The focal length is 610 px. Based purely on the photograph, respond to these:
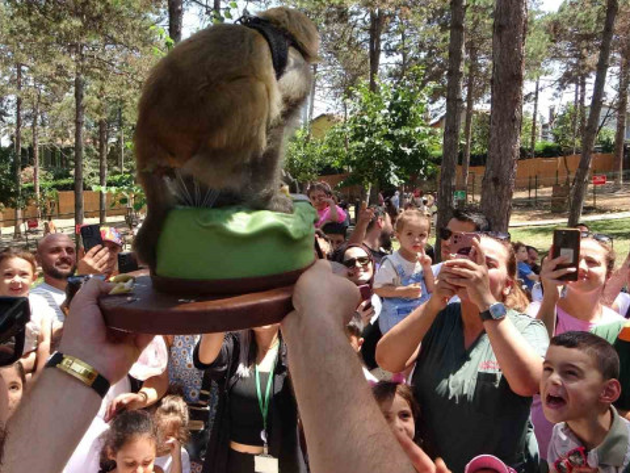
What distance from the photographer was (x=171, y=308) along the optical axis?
158 centimetres

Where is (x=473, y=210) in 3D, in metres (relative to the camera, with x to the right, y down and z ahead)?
(1.61, -0.26, 6.30)

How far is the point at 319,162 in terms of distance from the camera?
3290 cm

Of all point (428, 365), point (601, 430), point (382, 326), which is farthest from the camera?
point (382, 326)

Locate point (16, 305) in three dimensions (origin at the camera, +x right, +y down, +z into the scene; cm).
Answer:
(-54, 12, 108)

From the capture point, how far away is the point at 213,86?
1904mm

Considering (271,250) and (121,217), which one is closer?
(271,250)

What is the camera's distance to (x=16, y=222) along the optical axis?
2350 centimetres

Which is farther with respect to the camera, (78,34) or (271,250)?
(78,34)

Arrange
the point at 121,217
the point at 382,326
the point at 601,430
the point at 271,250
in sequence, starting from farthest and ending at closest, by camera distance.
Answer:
the point at 121,217, the point at 382,326, the point at 601,430, the point at 271,250

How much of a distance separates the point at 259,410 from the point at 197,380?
760 millimetres

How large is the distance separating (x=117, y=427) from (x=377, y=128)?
34.4 ft

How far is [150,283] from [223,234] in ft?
1.18

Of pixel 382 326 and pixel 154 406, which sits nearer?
pixel 154 406

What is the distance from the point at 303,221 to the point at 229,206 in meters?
0.24

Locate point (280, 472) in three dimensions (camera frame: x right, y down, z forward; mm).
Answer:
(-196, 1320, 3406)

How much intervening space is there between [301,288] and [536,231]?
68.8 ft

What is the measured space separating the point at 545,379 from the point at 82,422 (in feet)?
6.47

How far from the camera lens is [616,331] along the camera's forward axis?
3268 mm

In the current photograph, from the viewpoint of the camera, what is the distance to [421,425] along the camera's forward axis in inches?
120

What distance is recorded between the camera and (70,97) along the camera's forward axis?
22.6 meters

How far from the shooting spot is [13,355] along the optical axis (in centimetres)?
131

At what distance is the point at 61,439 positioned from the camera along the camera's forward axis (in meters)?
1.56
